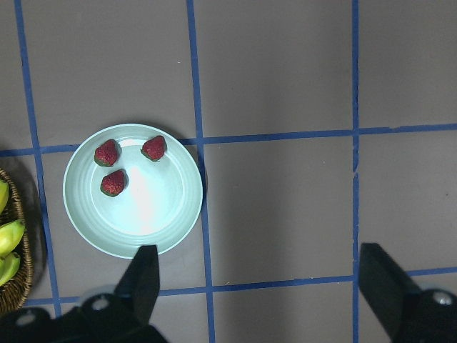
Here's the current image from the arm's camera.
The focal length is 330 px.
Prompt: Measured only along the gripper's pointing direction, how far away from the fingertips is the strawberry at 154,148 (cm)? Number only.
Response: 31

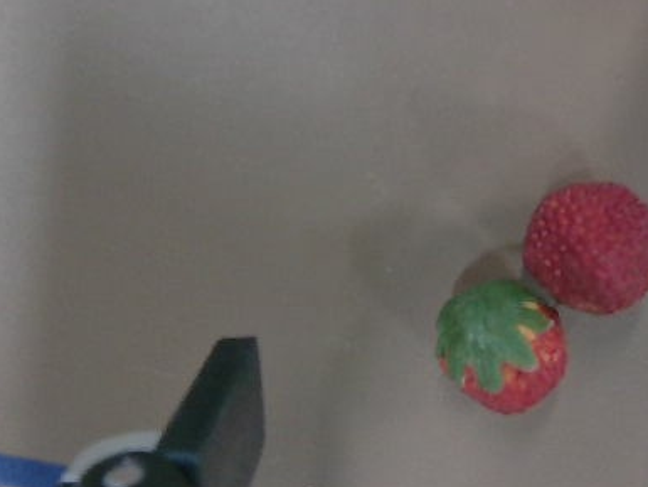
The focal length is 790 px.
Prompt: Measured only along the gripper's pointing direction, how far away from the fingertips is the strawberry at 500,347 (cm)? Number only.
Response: 2

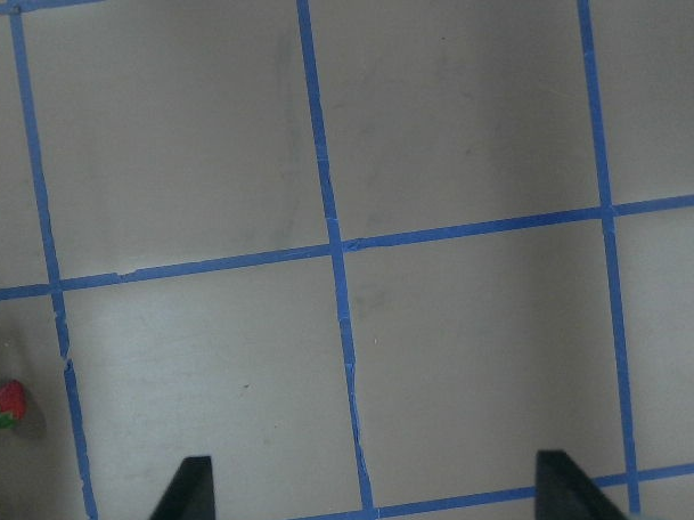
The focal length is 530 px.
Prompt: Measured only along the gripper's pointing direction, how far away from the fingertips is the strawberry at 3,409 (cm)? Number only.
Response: 26

